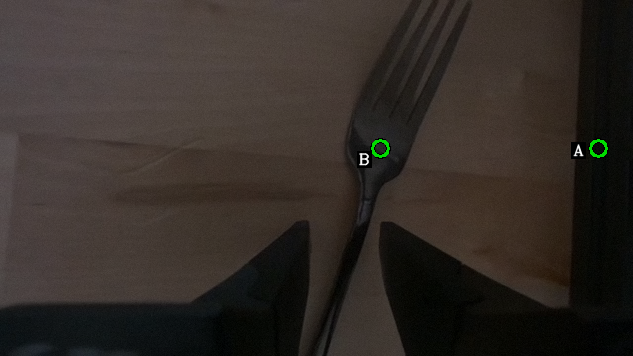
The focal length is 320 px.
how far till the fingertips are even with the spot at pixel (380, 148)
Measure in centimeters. 1.6
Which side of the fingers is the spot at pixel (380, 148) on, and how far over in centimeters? 1.3 right
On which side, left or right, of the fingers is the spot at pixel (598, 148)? right
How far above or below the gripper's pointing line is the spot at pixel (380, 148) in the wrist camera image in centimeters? 2.5 up
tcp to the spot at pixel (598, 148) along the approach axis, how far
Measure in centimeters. 3.4
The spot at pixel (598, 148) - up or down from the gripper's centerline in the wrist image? up
